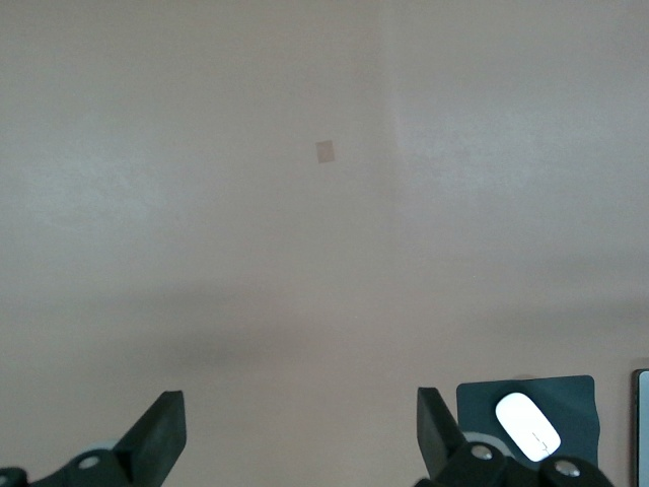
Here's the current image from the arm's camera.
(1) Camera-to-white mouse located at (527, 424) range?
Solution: 0.566 m
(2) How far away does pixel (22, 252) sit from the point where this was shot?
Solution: 0.578 m
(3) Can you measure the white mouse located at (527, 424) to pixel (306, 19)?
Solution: 0.657 m
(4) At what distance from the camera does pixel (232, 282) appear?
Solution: 0.578 m
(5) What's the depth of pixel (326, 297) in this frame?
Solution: 0.578 m
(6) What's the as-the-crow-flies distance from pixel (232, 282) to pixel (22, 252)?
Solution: 0.317 m
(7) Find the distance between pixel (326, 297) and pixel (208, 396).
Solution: 0.235 m
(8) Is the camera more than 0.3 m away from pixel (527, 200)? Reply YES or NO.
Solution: YES
